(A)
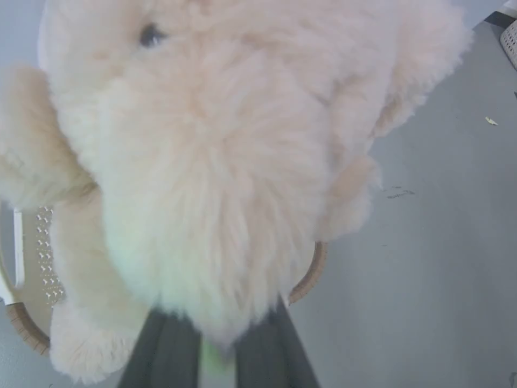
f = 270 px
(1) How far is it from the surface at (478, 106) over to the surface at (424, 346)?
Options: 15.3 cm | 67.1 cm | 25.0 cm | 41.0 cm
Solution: 67.1 cm
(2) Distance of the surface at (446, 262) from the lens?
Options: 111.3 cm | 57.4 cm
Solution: 57.4 cm
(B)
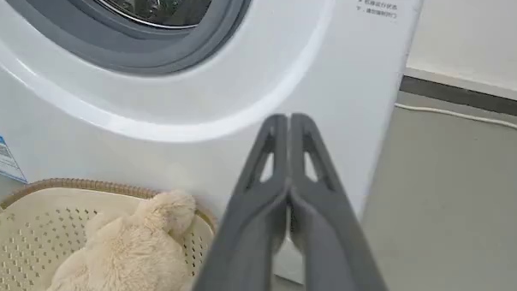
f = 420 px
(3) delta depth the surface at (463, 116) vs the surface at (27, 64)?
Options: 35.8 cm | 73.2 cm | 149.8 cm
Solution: 35.8 cm
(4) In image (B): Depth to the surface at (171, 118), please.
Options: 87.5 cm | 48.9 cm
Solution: 48.9 cm
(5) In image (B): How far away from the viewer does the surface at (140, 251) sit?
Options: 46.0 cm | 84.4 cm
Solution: 46.0 cm
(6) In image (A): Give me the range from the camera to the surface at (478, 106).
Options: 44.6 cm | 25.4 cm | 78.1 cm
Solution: 78.1 cm
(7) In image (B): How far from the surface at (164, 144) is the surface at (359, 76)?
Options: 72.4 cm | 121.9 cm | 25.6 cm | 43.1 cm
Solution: 25.6 cm
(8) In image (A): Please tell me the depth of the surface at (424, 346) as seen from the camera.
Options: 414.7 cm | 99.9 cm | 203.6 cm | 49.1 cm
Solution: 49.1 cm
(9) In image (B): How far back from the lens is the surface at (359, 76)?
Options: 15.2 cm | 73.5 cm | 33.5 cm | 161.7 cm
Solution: 33.5 cm
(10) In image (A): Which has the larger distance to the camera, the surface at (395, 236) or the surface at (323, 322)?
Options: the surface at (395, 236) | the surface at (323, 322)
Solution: the surface at (395, 236)
